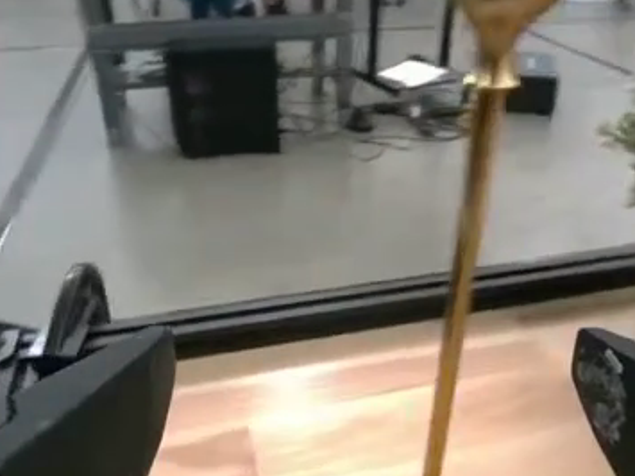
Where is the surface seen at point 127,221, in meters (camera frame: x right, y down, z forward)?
(-0.646, -0.057, 1.985)

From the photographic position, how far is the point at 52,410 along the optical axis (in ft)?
0.233

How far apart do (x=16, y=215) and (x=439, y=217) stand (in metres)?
1.470

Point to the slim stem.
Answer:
[458, 335]

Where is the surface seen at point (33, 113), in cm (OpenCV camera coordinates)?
(-136.9, -59.8, 280.6)

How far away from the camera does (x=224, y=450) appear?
0.990 ft

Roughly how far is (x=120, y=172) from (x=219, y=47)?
24.43 inches

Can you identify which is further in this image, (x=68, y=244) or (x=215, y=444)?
(x=68, y=244)

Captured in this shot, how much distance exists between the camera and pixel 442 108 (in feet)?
8.803

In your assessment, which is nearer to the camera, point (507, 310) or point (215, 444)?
point (215, 444)

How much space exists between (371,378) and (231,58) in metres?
2.118

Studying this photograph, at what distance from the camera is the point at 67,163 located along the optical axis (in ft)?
7.650

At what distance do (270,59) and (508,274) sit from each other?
6.727ft

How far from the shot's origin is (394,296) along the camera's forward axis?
40.3 cm

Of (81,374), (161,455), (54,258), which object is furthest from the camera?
(54,258)

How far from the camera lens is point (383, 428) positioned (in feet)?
1.070

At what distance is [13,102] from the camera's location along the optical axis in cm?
289.0

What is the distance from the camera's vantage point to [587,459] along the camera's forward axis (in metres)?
0.326
